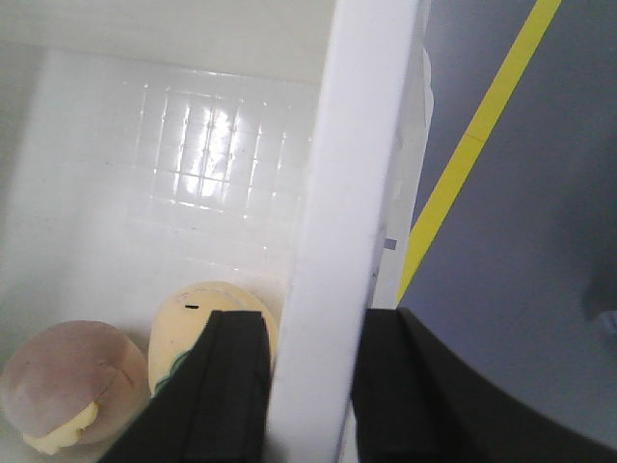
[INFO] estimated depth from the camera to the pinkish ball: 0.264 metres
